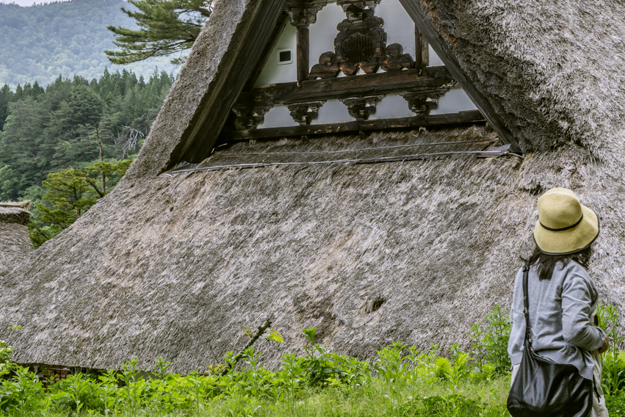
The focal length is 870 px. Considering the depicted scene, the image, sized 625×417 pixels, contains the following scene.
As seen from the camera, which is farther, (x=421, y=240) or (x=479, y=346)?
(x=421, y=240)

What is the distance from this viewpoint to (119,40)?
91.0 feet

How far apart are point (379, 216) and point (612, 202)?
2494mm

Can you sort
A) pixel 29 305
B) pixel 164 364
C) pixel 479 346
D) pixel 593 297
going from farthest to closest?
pixel 29 305, pixel 164 364, pixel 479 346, pixel 593 297

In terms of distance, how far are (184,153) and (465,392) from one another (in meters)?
6.62

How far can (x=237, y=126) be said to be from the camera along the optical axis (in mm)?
11538

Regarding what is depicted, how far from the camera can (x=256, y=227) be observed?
9635mm

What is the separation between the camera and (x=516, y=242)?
23.5ft

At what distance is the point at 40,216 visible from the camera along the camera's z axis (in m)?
32.6

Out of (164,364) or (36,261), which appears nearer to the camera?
(164,364)

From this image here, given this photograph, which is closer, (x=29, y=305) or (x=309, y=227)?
(x=309, y=227)

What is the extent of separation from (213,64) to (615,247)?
20.0ft

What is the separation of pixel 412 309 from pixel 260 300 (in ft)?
5.86

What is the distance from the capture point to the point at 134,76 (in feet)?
191

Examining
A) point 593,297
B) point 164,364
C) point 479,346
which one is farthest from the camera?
point 164,364

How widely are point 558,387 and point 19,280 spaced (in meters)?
9.27

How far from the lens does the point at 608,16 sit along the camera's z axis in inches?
349

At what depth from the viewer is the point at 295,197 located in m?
9.67

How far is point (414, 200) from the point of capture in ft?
27.9

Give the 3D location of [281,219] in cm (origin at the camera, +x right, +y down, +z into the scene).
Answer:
(-33, 11, 950)

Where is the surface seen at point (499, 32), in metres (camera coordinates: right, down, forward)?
(1.72, -1.62, 7.90)

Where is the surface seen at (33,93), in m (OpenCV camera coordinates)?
(-19.07, -7.89, 59.85)

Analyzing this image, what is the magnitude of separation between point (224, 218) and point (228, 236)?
14.7 inches
